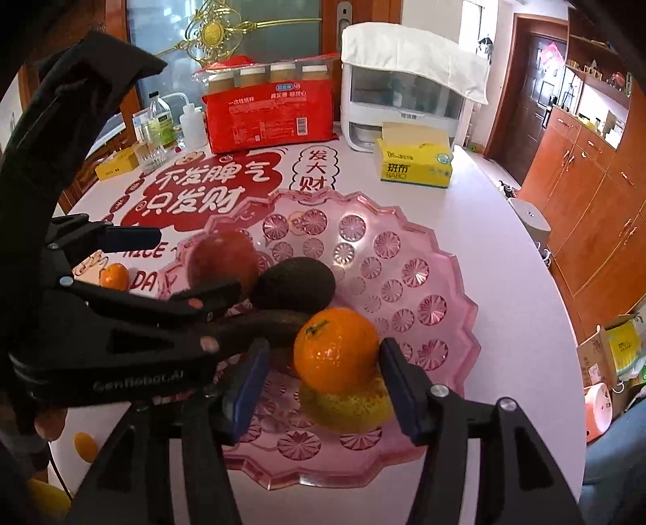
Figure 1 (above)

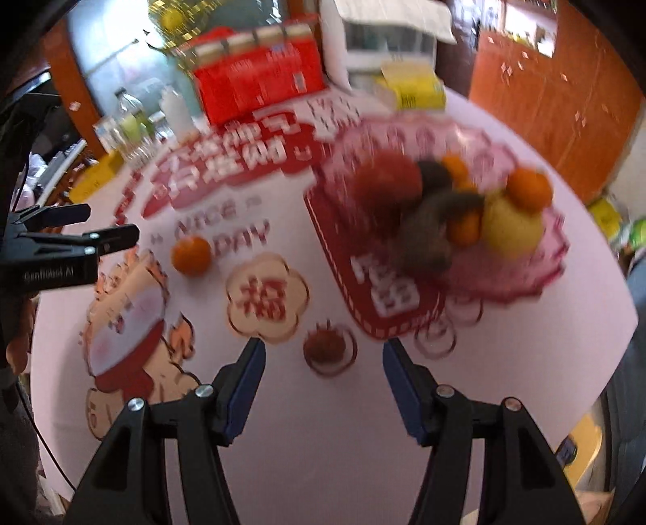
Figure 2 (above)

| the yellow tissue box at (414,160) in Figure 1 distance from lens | 366 millimeters |
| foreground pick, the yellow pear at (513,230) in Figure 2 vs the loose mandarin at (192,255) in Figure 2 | the yellow pear |
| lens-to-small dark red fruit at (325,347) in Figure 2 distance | 177 millimeters |
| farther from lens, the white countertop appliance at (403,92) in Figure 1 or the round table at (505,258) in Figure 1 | the white countertop appliance |
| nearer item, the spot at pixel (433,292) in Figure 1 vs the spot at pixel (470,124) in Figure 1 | the spot at pixel (433,292) in Figure 1 |
